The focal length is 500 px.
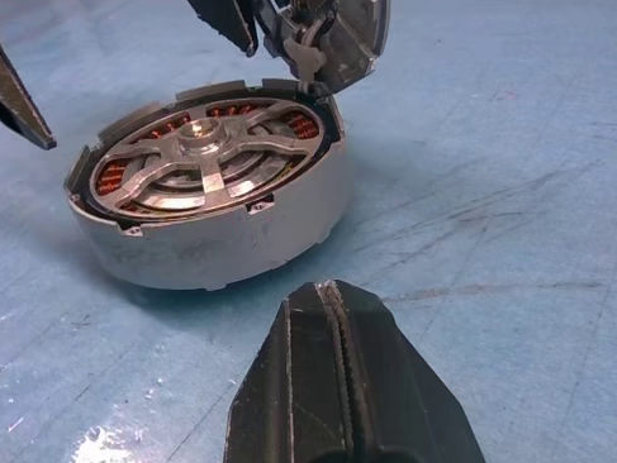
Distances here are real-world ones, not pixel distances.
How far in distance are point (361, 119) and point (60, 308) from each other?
0.478 feet

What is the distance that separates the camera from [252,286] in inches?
6.20

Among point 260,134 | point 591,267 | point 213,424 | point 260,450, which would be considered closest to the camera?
point 260,450

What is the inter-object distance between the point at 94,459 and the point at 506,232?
132 millimetres

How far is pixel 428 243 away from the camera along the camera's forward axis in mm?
159

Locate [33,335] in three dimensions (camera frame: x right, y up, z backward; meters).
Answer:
(-0.089, -0.034, -0.154)

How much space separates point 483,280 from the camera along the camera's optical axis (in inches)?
5.69

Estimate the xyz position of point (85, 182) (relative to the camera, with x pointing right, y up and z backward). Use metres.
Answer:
(-0.075, 0.016, -0.162)

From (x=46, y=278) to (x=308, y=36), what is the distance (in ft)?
0.412

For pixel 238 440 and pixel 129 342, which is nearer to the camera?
pixel 238 440

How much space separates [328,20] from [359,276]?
7.6 centimetres

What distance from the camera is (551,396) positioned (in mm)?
116

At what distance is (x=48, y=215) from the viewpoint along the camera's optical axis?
0.209m

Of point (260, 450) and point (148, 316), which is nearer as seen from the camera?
point (260, 450)

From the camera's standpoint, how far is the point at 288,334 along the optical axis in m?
0.077

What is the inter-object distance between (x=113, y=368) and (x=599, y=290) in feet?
0.439

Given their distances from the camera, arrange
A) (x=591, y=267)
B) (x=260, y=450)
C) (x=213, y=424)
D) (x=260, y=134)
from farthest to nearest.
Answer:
(x=260, y=134)
(x=591, y=267)
(x=213, y=424)
(x=260, y=450)

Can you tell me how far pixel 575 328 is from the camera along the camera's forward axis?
5.06 inches

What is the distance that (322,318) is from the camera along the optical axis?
8.1 cm

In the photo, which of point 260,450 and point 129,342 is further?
point 129,342

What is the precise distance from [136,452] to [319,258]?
3.06 inches

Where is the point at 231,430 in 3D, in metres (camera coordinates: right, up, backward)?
(-0.010, -0.027, -0.067)

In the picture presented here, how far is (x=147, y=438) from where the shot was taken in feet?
0.397
